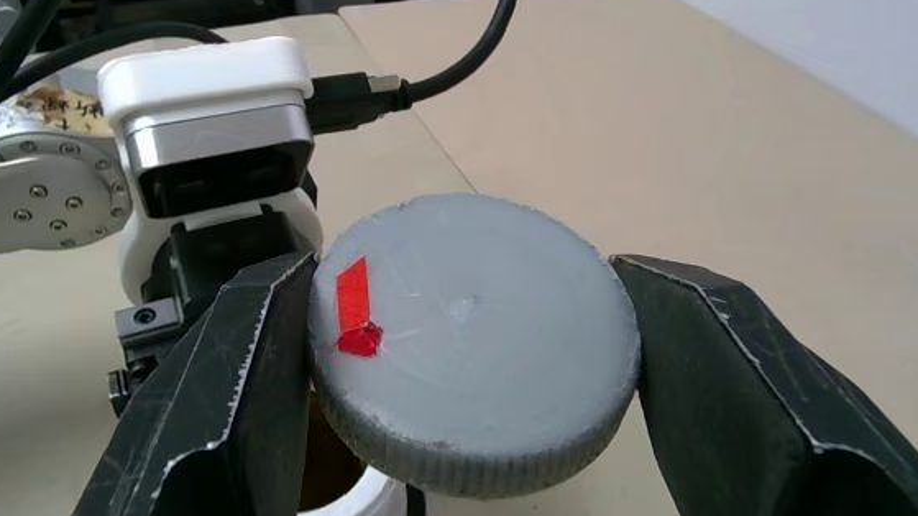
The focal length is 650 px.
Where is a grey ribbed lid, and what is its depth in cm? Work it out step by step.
Pixel: (495, 390)
Edges: (311, 345), (638, 345)
Size in the image = 638 - 311 = 327 px
Physical size ≈ 4.4 cm
Distance = focal length · physical size / size in the image = 650 · 4.4 / 327 = 8.7 cm
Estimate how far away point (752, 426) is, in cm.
6.5
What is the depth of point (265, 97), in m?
0.15
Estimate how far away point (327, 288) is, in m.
0.09
